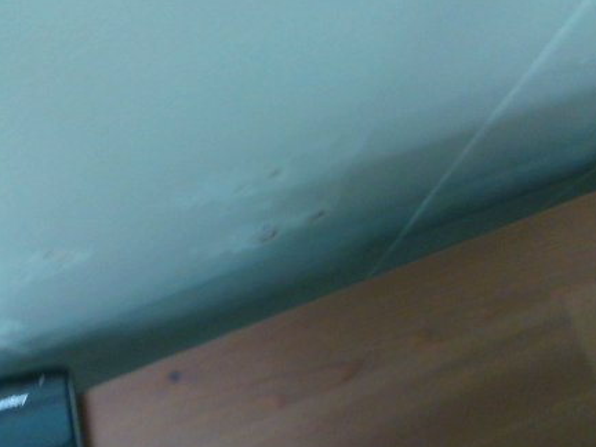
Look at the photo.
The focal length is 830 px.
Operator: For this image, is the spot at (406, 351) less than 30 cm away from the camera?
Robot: no
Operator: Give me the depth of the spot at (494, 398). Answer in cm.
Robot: I'd say 41.0 cm.
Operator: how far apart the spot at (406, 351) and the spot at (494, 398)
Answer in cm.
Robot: About 4.7 cm.
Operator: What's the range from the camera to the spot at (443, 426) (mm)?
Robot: It's roughly 405 mm from the lens.
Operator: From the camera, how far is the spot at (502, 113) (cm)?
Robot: Looks like 35.1 cm.
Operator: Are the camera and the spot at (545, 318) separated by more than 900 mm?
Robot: no
